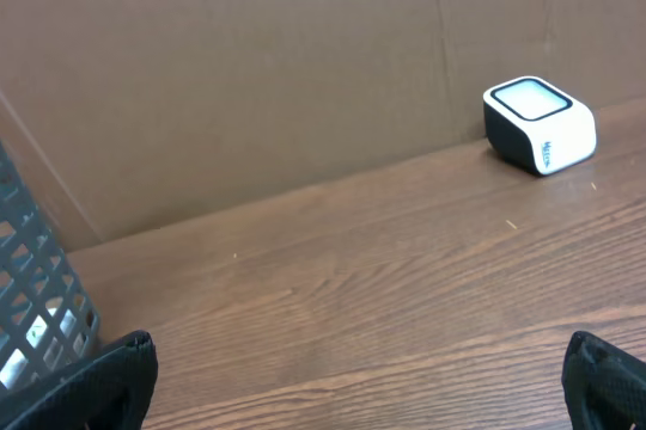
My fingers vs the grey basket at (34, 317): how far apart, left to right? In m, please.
Around 0.242 m left.
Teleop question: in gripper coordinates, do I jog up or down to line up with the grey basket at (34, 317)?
You'd move down.
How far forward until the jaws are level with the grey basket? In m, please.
0.156 m forward.
